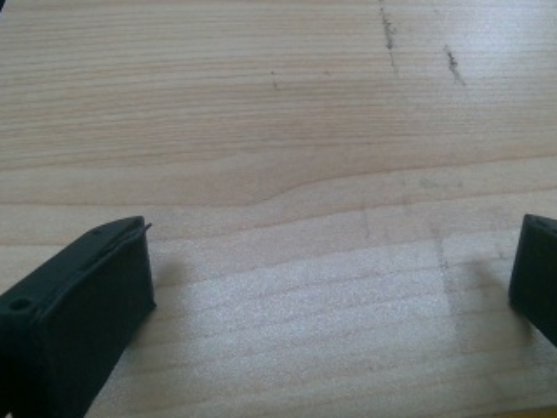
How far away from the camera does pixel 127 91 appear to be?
0.441 feet

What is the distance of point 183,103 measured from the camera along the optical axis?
0.430ft

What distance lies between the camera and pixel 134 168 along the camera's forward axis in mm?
121

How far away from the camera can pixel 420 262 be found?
4.07 inches

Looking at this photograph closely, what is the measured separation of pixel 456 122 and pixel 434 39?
4.0cm

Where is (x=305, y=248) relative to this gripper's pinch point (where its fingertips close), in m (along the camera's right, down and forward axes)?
(-0.006, 0.003, -0.007)

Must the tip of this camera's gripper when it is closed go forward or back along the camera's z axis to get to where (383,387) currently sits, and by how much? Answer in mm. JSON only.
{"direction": "back", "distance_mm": 23}

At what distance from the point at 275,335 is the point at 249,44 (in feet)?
0.345

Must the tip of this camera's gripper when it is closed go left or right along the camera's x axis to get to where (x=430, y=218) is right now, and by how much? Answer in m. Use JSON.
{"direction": "right", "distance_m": 0.031}

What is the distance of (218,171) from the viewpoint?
0.119 meters

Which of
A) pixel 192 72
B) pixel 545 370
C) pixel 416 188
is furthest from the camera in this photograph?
pixel 192 72

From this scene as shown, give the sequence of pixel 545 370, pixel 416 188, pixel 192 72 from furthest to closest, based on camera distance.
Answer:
pixel 192 72 > pixel 416 188 > pixel 545 370

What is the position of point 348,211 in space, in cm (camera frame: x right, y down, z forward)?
(2.1, 0.1, 11.1)

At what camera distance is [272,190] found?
115 mm

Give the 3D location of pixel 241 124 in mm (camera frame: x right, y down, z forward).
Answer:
(-12, -28, 126)

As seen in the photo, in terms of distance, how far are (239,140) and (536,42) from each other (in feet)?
0.388

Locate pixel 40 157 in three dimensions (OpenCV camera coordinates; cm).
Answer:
(-7.6, -1.7, 12.4)

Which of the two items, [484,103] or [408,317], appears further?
[484,103]

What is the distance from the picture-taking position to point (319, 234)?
108mm

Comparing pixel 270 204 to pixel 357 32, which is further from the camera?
pixel 357 32

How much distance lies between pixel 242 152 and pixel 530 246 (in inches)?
3.24

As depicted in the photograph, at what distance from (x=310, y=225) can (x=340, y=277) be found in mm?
17

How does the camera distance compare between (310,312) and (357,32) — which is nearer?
(310,312)

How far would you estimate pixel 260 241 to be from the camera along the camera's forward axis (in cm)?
10.8

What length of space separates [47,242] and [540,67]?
0.174 meters

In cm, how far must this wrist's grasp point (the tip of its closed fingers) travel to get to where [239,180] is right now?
3.0

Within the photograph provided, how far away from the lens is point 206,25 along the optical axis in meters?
0.148
